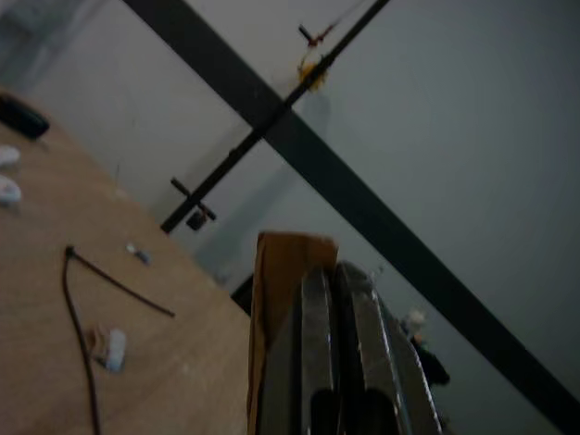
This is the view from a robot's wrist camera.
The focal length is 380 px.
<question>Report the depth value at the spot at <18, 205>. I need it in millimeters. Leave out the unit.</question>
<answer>368</answer>
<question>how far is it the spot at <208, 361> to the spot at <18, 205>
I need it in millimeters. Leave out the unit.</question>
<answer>252</answer>
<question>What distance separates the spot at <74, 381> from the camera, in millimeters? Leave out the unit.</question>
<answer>261</answer>
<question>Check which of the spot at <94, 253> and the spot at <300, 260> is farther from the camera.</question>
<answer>spot at <94, 253></answer>
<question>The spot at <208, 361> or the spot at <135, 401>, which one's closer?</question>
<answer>spot at <135, 401></answer>
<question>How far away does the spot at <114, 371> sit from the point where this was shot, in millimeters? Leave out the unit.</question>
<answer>296</answer>
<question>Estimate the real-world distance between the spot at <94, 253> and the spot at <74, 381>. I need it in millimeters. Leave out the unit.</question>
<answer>180</answer>
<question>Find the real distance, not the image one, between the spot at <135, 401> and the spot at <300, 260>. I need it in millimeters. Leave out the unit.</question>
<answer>244</answer>
